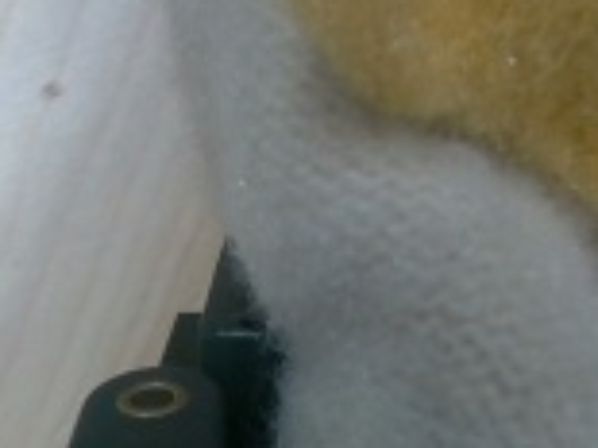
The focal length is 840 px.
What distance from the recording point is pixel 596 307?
0.06 m

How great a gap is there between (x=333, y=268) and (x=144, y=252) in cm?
13.2

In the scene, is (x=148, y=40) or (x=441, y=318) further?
(x=148, y=40)

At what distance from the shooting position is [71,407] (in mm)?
185

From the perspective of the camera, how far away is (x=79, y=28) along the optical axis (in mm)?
204

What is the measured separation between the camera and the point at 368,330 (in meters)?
0.07

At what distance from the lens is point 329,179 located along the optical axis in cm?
6.6

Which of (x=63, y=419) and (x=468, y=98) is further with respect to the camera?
(x=63, y=419)

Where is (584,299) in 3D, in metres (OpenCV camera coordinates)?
(0.022, 0.006, 0.063)

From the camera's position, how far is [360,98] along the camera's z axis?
0.216 ft

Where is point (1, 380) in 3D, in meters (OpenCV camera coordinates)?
(-0.065, 0.034, 0.185)

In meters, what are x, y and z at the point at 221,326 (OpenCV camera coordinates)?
(-0.008, 0.011, 0.087)

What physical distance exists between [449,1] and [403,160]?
1.2 cm

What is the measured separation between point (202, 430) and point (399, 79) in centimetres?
3.5

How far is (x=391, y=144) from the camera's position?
65 millimetres

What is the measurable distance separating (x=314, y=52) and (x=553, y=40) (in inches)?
0.72

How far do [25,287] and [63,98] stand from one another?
45mm

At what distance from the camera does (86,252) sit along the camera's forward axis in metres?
0.19

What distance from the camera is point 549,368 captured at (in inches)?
2.40

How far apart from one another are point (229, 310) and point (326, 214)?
0.085 feet

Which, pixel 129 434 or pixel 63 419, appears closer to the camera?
pixel 129 434
